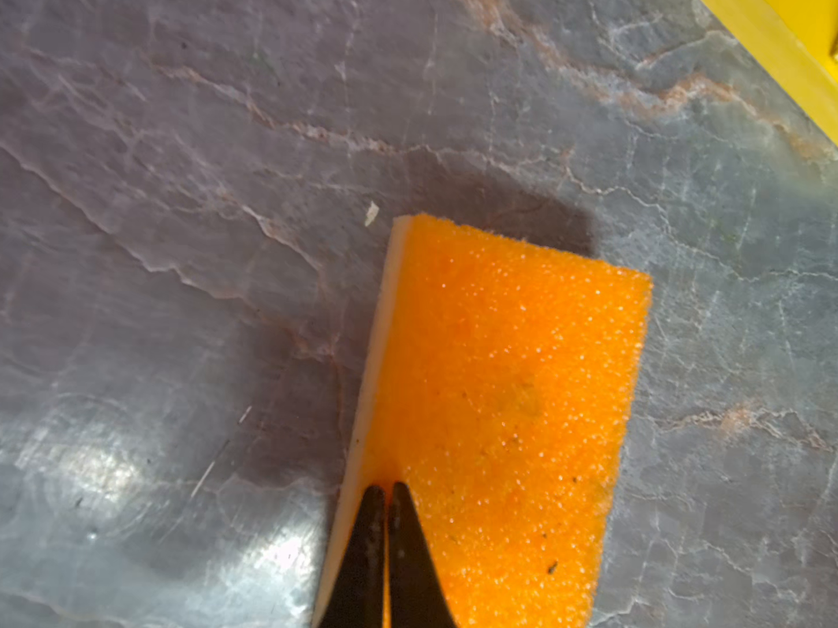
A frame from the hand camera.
Q1. Where is the orange sponge left-right relative to the gripper fingers, and how far? Write numbers in words.
A1. right: three centimetres

Q2. Which direction, up or down in its own view, must the hand go to point right at the orange sponge?
A2. up

